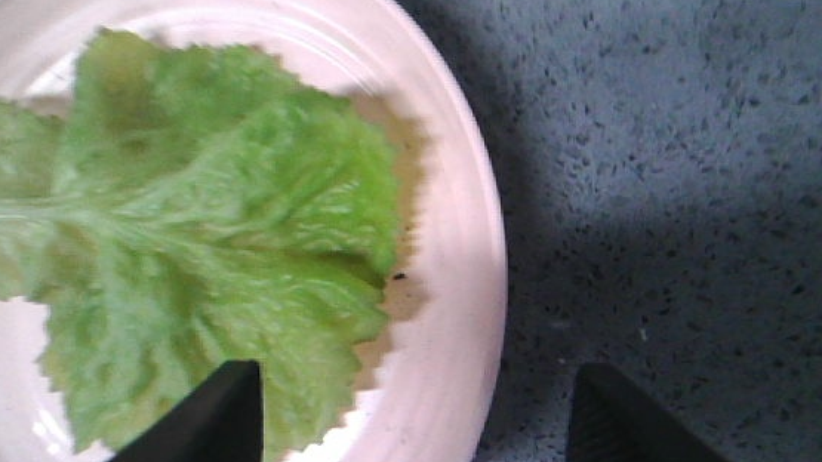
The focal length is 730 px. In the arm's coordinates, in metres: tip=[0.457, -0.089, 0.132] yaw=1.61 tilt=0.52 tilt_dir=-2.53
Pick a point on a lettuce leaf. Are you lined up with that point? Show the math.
Lettuce leaf: pixel (202, 219)
Going straight down, the gripper lands at: (485, 375)
Offset right in the picture ~ -0.078 m
Offset up in the picture ~ 0.037 m
Picture right, in the arm's axes = (cos(yaw), sin(yaw)) = (cos(1.61), sin(1.61)) = (-0.039, 0.999)
Picture up, in the arm's axes = (-sin(yaw), cos(yaw)) = (-0.999, -0.039)
Move = offset right * picture right + offset up * picture up = -0.078 * (-0.039, 0.999) + 0.037 * (-0.999, -0.039) = (-0.034, -0.079) m
Goal = tip + move = (0.457, -0.089) + (-0.034, -0.079) = (0.423, -0.168) m
Distance to move = sqrt((-0.034)**2 + (-0.079)**2) = 0.086 m
Lined up (within 0.02 m)? 0.086 >= 0.02, so no
